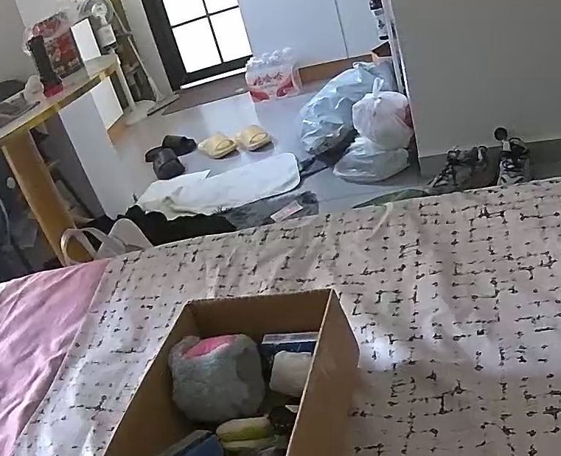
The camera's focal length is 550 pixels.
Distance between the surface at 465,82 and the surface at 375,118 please Estimated: 29.7 centimeters.
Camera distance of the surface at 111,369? It's 64.9 centimeters away.
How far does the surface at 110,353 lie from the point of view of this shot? Its depth is about 68.0 centimeters.
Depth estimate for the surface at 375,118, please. Approximately 166.3 centimeters.
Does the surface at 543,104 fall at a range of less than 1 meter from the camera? No.
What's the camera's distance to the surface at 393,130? The camera is 166.8 centimeters from the surface at 393,130.
